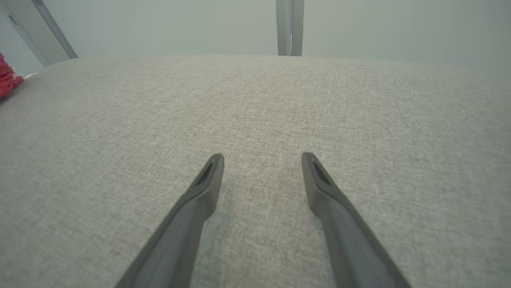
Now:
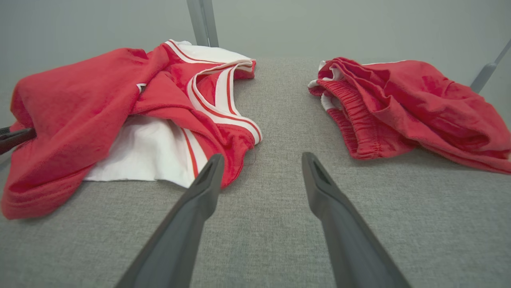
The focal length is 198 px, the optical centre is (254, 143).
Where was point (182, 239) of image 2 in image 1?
on the gripper
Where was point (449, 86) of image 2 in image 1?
out of view
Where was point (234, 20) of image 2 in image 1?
[329, 10]
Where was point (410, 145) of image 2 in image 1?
out of view
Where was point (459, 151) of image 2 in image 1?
out of view
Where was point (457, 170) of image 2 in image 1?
out of view
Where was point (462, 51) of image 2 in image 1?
out of view
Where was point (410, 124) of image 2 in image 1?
out of view
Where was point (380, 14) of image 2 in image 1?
out of view
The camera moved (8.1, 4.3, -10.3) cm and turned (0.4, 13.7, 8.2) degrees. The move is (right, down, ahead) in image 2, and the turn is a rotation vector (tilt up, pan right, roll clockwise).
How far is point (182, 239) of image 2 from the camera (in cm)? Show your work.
Same point in image 1: it moves with the camera, so can't triangulate
Depth ≈ 6.3 cm
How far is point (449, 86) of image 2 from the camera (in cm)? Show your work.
Same point in image 1: out of view, so can't triangulate
Depth ≈ 20.4 cm
